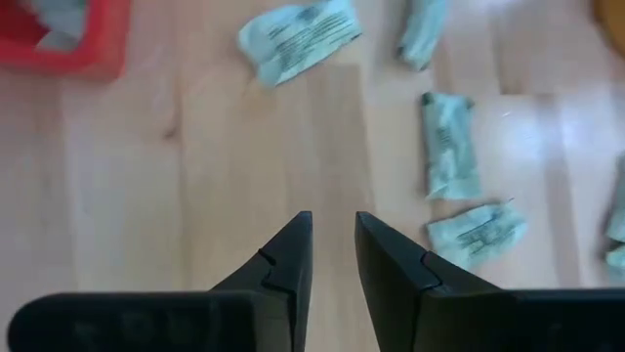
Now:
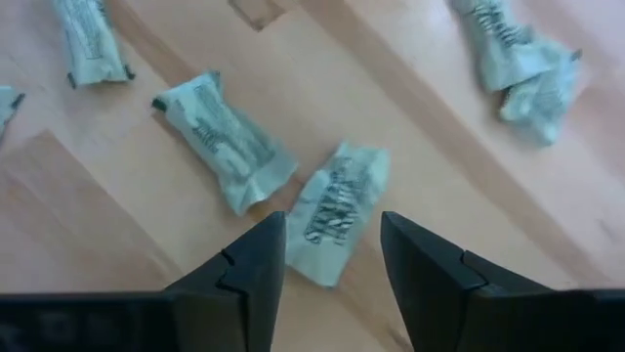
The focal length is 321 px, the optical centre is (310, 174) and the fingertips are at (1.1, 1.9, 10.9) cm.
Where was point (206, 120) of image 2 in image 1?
[451, 129]
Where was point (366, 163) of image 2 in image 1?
[513, 224]
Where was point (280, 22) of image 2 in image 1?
[516, 98]
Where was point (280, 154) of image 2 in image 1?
[474, 180]
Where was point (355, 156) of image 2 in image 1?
[512, 215]
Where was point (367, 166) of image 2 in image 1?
[513, 226]
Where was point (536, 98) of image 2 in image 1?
out of view
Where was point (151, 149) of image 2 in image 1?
[403, 121]
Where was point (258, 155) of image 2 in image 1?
[463, 171]
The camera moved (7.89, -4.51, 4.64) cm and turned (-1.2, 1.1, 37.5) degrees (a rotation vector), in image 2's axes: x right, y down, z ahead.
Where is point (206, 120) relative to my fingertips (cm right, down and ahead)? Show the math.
In image 1: (451, 129)
Lens distortion: small
Corrected for the turn = (451, 129) rotated by (1.2, -1.1, -37.5) degrees = (387, 48)
Parallax in x = 387 - 206 = 181 px
Pixels from centre = 387 - 310 = 77 px
Depth = (focal length · move right - pixels from centre · move ahead) / parallax = (321 · 7.89 - 77 · 4.64) / 181 = (2532.69 - 357.28) / 181 = 2175.41 / 181 = 12.0 cm
Right of the camera = (x - centre x) · depth / focal length = (206 - 310) · 12.0 / 321 = -3.9 cm
Down from the camera = (y - centre y) · depth / focal length = (120 - 174) · 12.0 / 321 = -2.0 cm
From the fingertips = (right, down, depth) - fingertips = (-3.9, -2.0, 12.0) - (1.1, 1.9, 10.9) = (-5.0, -3.9, 1.1) cm
Between the fingers? no
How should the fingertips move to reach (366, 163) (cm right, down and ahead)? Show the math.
In image 1: (513, 224)
Lens distortion: small
Corrected for the turn = (513, 224) rotated by (1.2, -1.1, -37.5) degrees = (492, 87)
Parallax in x = 492 - 366 = 126 px
Pixels from centre = 492 - 310 = 182 px
Depth = (focal length · move right - pixels from centre · move ahead) / parallax = (321 · 7.89 - 182 · 4.64) / 126 = (2532.69 - 844.48) / 126 = 1688.21 / 126 = 13.4 cm
Right of the camera = (x - centre x) · depth / focal length = (366 - 310) · 13.4 / 321 = 2.3 cm
Down from the camera = (y - centre y) · depth / focal length = (163 - 174) · 13.4 / 321 = -0.5 cm
From the fingertips = (right, down, depth) - fingertips = (2.3, -0.5, 13.4) - (1.1, 1.9, 10.9) = (1.2, -2.4, 2.5) cm
Between the fingers? no
